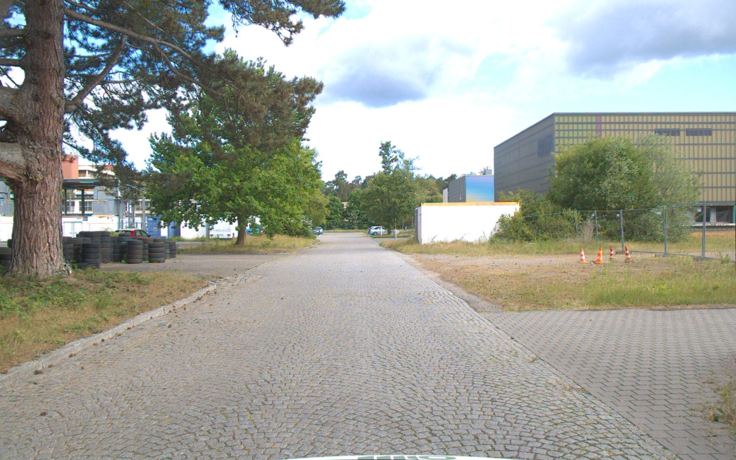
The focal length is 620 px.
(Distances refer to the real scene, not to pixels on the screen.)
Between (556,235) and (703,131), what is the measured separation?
25.0 m

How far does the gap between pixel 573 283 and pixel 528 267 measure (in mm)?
5824

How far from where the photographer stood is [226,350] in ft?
25.5

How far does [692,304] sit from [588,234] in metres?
23.0

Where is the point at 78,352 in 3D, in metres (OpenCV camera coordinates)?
(-3.80, 1.55, 7.96)

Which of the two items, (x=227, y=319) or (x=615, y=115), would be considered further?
(x=615, y=115)

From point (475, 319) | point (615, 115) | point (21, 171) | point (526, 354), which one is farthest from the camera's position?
point (615, 115)

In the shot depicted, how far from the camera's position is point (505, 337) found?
860cm

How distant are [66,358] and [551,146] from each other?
5024cm

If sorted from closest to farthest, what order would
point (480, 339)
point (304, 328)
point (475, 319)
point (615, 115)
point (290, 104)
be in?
1. point (480, 339)
2. point (304, 328)
3. point (475, 319)
4. point (290, 104)
5. point (615, 115)

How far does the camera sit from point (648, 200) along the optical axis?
1430 inches

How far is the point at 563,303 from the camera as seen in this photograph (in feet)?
39.6

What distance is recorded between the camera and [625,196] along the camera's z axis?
36811 millimetres

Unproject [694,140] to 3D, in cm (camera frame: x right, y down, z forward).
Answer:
(2745, -701, 5308)

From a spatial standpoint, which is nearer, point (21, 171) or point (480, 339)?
point (480, 339)

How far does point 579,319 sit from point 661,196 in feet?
102

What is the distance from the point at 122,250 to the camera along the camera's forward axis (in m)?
27.2

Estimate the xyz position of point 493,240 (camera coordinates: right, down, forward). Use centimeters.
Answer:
(712, 84, 3689)

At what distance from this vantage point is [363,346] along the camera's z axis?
25.8 feet

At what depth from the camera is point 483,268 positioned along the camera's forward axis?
21520mm

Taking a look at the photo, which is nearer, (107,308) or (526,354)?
(526,354)

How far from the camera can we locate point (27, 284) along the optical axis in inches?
481

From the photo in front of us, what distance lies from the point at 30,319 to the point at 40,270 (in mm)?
4921
